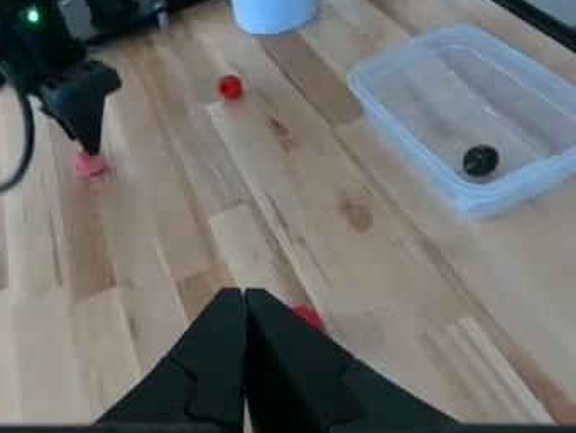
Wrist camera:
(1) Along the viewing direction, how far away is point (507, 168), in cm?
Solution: 45.6
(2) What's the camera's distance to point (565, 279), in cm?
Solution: 38.9
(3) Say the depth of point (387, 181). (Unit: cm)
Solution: 46.2
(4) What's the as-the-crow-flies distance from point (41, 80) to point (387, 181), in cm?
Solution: 29.0
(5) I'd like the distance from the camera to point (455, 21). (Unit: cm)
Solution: 59.2
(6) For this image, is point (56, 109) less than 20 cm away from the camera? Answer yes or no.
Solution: no
